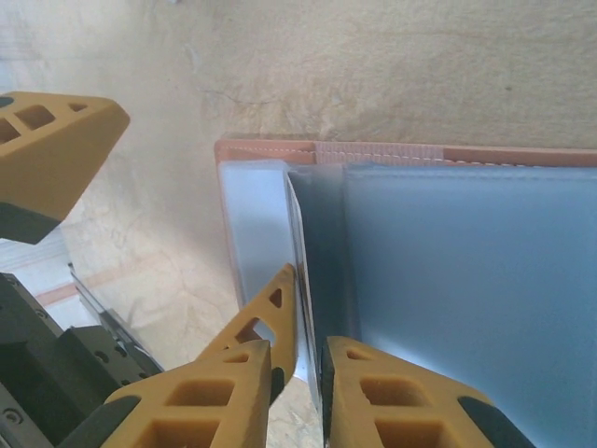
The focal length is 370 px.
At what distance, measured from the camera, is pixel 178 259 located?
0.243m

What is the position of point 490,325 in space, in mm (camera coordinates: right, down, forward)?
(47, 25, 89)

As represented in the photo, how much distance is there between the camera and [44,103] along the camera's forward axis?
0.139 m

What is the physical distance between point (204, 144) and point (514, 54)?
0.132m

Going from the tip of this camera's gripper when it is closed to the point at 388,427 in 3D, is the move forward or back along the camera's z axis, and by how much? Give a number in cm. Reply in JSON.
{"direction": "back", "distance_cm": 3.5}

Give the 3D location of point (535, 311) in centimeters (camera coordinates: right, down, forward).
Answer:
(5.3, 2.0, 8.0)

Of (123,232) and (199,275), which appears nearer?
(199,275)

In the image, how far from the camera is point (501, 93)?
0.075 m

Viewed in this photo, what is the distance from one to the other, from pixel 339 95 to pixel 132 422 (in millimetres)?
92

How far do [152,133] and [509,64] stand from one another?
0.189 m

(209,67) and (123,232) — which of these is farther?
(123,232)

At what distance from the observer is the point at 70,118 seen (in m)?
0.139

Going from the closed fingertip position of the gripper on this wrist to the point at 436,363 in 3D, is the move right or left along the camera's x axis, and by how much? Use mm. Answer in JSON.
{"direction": "right", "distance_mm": 39}

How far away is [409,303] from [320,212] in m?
0.038

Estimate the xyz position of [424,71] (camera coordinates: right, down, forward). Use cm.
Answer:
(3.0, -3.5, 8.6)

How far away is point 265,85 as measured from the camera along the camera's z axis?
12.8 centimetres

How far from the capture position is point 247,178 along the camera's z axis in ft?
0.487

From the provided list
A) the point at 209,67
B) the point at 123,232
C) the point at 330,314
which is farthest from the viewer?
the point at 123,232

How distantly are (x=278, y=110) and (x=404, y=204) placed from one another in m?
0.058

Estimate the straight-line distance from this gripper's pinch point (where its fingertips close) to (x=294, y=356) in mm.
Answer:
24

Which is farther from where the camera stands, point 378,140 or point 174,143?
point 174,143

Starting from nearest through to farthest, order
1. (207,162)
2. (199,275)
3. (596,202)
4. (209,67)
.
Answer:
(596,202)
(209,67)
(207,162)
(199,275)

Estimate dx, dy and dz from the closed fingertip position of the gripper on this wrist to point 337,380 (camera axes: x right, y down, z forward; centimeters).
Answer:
(0.7, -0.3, -2.3)

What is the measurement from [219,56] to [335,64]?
0.060m

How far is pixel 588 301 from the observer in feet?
0.237

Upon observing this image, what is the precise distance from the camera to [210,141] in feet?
0.549

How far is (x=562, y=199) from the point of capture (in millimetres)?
69
